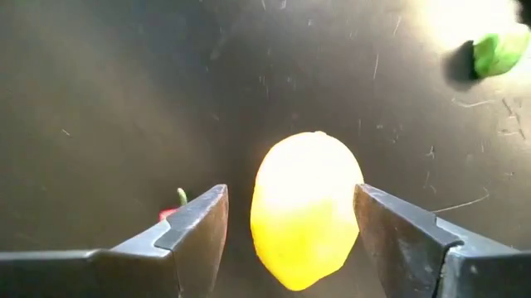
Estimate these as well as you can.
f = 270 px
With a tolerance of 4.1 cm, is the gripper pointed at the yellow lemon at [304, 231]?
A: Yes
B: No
A
